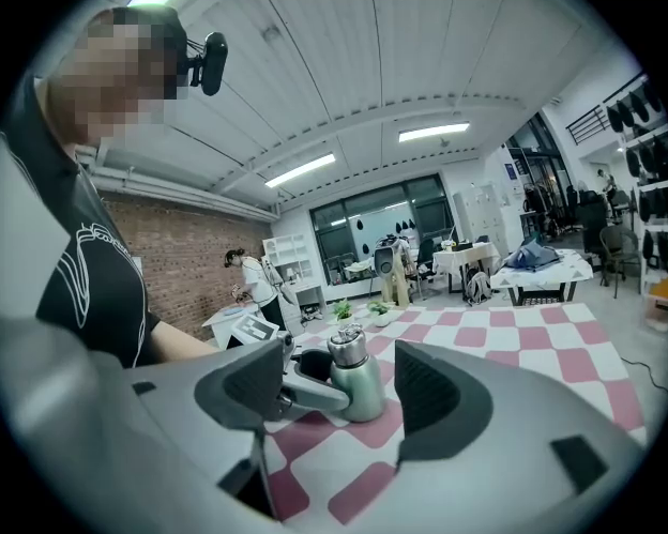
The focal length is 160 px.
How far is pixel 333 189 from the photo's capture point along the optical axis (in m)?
3.673

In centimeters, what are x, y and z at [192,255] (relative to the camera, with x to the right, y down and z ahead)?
(-218.4, -17.2, 201.9)

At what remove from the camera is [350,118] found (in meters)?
1.673

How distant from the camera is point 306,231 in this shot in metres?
4.085

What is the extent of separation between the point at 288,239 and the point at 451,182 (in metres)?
4.146

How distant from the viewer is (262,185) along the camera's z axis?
2.914 m

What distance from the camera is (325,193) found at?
372.5 cm

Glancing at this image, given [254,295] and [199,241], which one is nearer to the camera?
[254,295]

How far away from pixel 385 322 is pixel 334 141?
109.83 inches

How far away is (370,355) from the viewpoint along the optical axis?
202 mm

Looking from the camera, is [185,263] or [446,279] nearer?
[185,263]

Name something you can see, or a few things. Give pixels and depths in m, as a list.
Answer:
- bottle (358, 387): 0.176 m

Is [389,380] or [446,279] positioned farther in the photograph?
[446,279]

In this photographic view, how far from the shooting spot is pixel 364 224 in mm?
4001

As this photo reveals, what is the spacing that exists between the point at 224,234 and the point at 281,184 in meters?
1.544

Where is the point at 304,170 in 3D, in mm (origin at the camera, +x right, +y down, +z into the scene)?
(-458, -1490, 2254)

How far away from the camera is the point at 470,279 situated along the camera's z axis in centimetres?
190.7

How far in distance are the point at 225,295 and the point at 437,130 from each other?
428.4cm
